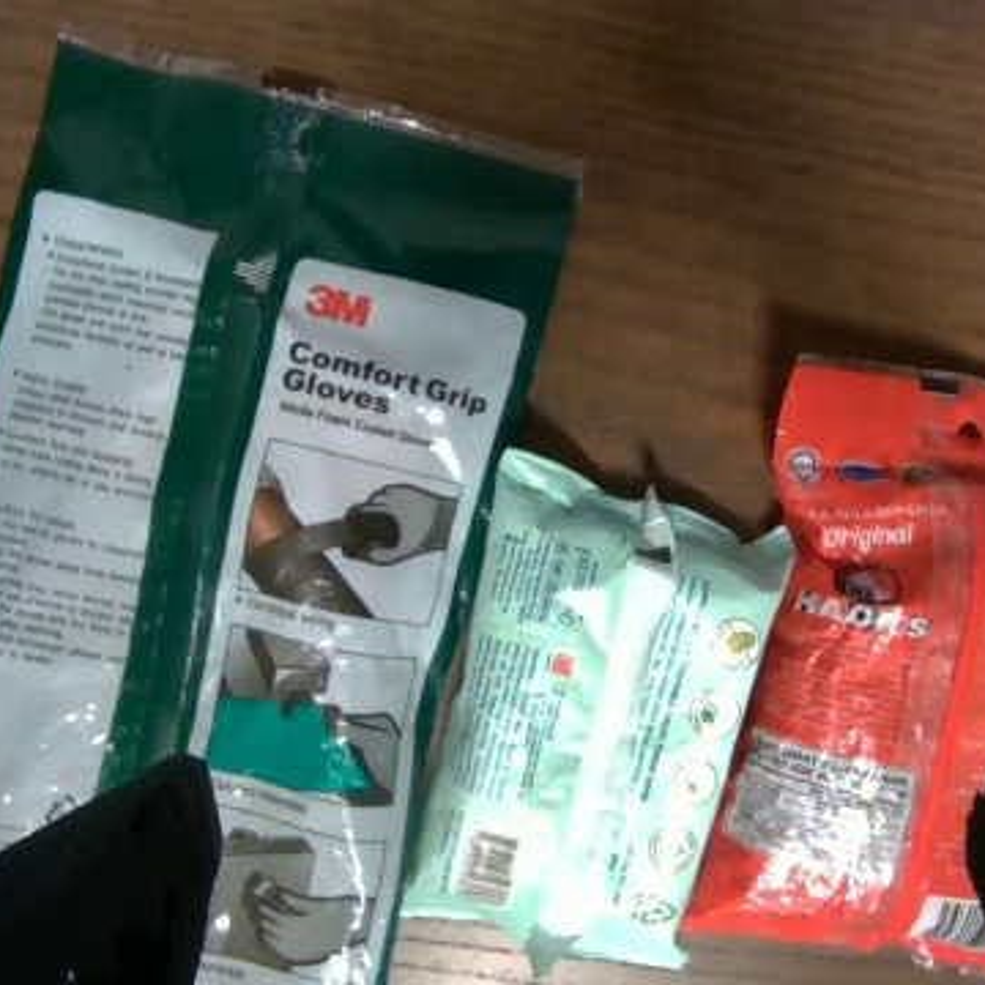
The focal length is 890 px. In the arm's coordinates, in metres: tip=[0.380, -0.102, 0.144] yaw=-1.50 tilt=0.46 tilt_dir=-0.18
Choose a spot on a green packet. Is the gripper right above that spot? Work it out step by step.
Green packet: pixel (627, 597)
Spot straight below the gripper: (521, 621)
Error right in the image: about 0.027 m
Error up in the image: about 0.006 m
Image right, in the arm's axes = (cos(yaw), sin(yaw)) = (cos(-1.50), sin(-1.50)) = (0.071, -0.997)
Image up, in the arm's axes = (-sin(yaw), cos(yaw)) = (0.997, 0.071)
Move = error right * image right + error up * image up = 0.027 * (0.071, -0.997) + 0.006 * (0.997, 0.071) = (0.008, -0.026) m
New position = tip + move = (0.380, -0.102) + (0.008, -0.026) = (0.388, -0.128) m
Length of the move = sqrt(0.008^2 + (-0.026)^2) = 0.027 m
Lined up (within 0.02 m)? 0.027 >= 0.02, so no
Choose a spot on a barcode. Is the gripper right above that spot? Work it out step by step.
Barcode: pixel (488, 863)
Spot straight below the gripper: (521, 621)
Error right in the image: about -0.009 m
Error up in the image: about -0.064 m
Image right, in the arm's axes = (cos(yaw), sin(yaw)) = (cos(-1.50), sin(-1.50)) = (0.071, -0.997)
Image up, in the arm's axes = (-sin(yaw), cos(yaw)) = (0.997, 0.071)
Move = error right * image right + error up * image up = -0.009 * (0.071, -0.997) + (-0.064) * (0.997, 0.071) = (-0.064, 0.004) m
New position = tip + move = (0.380, -0.102) + (-0.064, 0.004) = (0.316, -0.098) m
Length of the move = sqrt((-0.064)^2 + 0.004^2) = 0.064 m
Lined up (within 0.02 m)? 0.064 >= 0.02, so no
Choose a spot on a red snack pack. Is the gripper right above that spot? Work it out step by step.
Red snack pack: pixel (961, 482)
Spot straight below the gripper: (521, 621)
Error right in the image: about 0.114 m
Error up in the image: about 0.035 m
Image right, in the arm's axes = (cos(yaw), sin(yaw)) = (cos(-1.50), sin(-1.50)) = (0.071, -0.997)
Image up, in the arm's axes = (-sin(yaw), cos(yaw)) = (0.997, 0.071)
Move = error right * image right + error up * image up = 0.114 * (0.071, -0.997) + 0.035 * (0.997, 0.071) = (0.043, -0.111) m
New position = tip + move = (0.380, -0.102) + (0.043, -0.111) = (0.423, -0.213) m
Length of the move = sqrt(0.043^2 + (-0.111)^2) = 0.119 m
Lined up (within 0.02 m)? 0.119 >= 0.02, so no
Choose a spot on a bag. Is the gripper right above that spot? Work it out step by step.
Bag: pixel (288, 250)
Spot straight below the gripper: (521, 621)
Error right in the image: about -0.060 m
Error up in the image: about 0.093 m
Image right, in the arm's axes = (cos(yaw), sin(yaw)) = (cos(-1.50), sin(-1.50)) = (0.071, -0.997)
Image up, in the arm's axes = (-sin(yaw), cos(yaw)) = (0.997, 0.071)
Move = error right * image right + error up * image up = -0.060 * (0.071, -0.997) + 0.093 * (0.997, 0.071) = (0.088, 0.066) m
New position = tip + move = (0.380, -0.102) + (0.088, 0.066) = (0.468, -0.036) m
Length of the move = sqrt(0.088^2 + 0.066^2) = 0.110 m
Lined up (within 0.02 m)? 0.110 >= 0.02, so no
